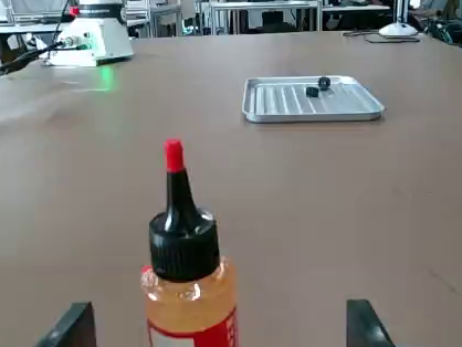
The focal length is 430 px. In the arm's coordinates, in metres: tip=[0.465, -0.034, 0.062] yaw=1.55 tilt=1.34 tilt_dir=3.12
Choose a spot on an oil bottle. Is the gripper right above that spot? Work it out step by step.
Oil bottle: at (186, 305)
Spot straight below the gripper: (224, 302)
Error right in the image ≈ -0.011 m
Error up in the image ≈ -0.017 m
Image right, in the arm's axes = (cos(yaw), sin(yaw)) = (cos(1.55), sin(1.55)) = (0.021, 1.000)
Image up, in the arm's axes = (-sin(yaw), cos(yaw)) = (-1.000, 0.021)
Move = error right · image right + error up · image up = -0.011 · (0.021, 1.000) + (-0.017) · (-1.000, 0.021) = (0.017, -0.011) m
New position = tip + move = (0.465, -0.034) + (0.017, -0.011) = (0.482, -0.045) m
Distance to move = √(0.017² + (-0.011)²) = 0.02025 m
Lined up (within 0.02 m)? 0.02025 ≥ 0.02, so no
